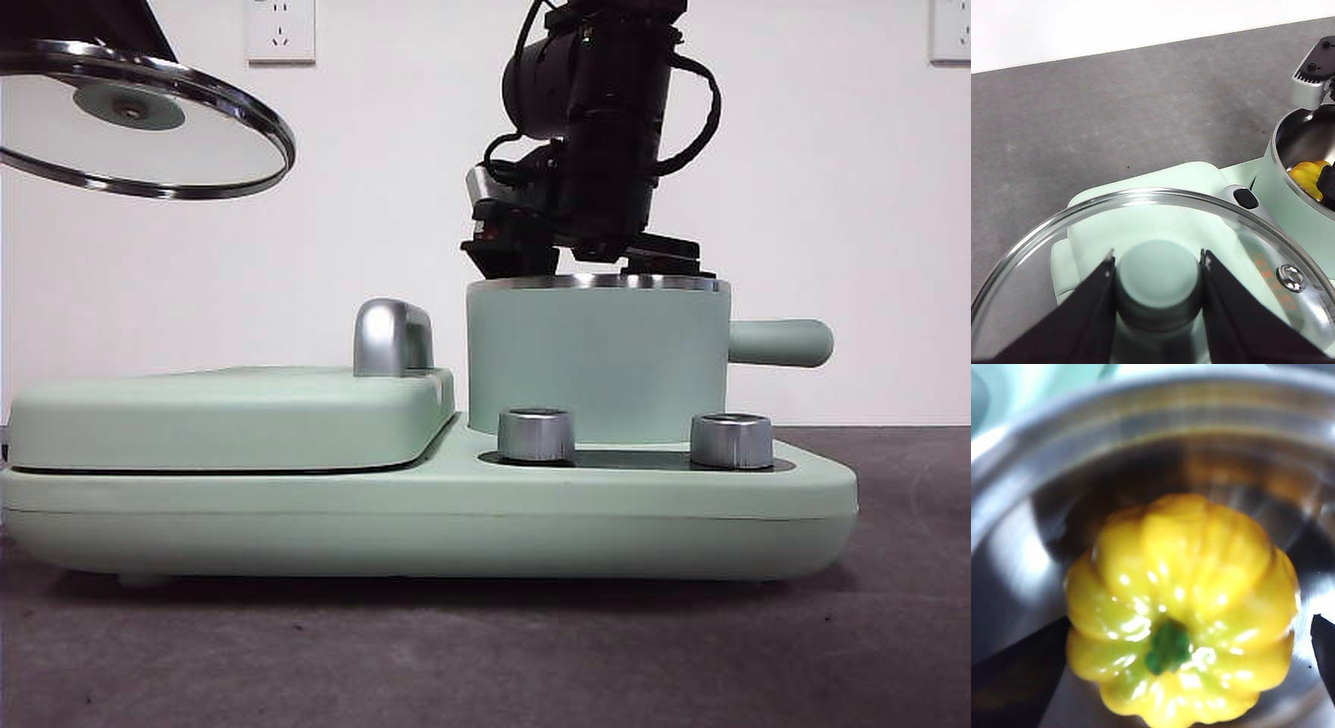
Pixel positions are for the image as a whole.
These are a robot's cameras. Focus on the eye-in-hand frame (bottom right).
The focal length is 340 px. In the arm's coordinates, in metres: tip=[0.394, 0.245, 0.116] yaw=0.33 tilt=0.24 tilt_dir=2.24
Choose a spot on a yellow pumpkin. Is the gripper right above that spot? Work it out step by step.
Yellow pumpkin: pixel (1185, 600)
Spot straight below the gripper: (1193, 627)
Gap right in the picture: about -0.001 m
Gap up in the picture: about 0.018 m
Picture right, in the arm's axes = (cos(yaw), sin(yaw)) = (cos(0.33), sin(0.33)) = (0.946, 0.324)
Picture up, in the arm's axes = (-sin(yaw), cos(yaw)) = (-0.324, 0.946)
Move = gap right * picture right + gap up * picture up = -0.001 * (0.946, 0.324) + 0.018 * (-0.324, 0.946) = (-0.007, 0.017) m
New position = tip + move = (0.394, 0.245) + (-0.007, 0.017) = (0.387, 0.262) m
Length of the move = sqrt((-0.007)^2 + 0.017^2) = 0.018 m
Lined up (within 0.02 m)? 0.018 < 0.02, so yes
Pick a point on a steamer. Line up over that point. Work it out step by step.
Steamer: pixel (1192, 425)
Spot straight below the gripper: (1193, 627)
Gap right in the picture: about -0.003 m
Gap up in the picture: about 0.073 m
Picture right, in the arm's axes = (cos(yaw), sin(yaw)) = (cos(0.33), sin(0.33)) = (0.946, 0.324)
Picture up, in the arm's axes = (-sin(yaw), cos(yaw)) = (-0.324, 0.946)
Move = gap right * picture right + gap up * picture up = -0.003 * (0.946, 0.324) + 0.073 * (-0.324, 0.946) = (-0.026, 0.068) m
New position = tip + move = (0.394, 0.245) + (-0.026, 0.068) = (0.368, 0.313) m
Length of the move = sqrt((-0.026)^2 + 0.068^2) = 0.073 m
Lined up before the move (within 0.02 m)? 0.073 >= 0.02, so no
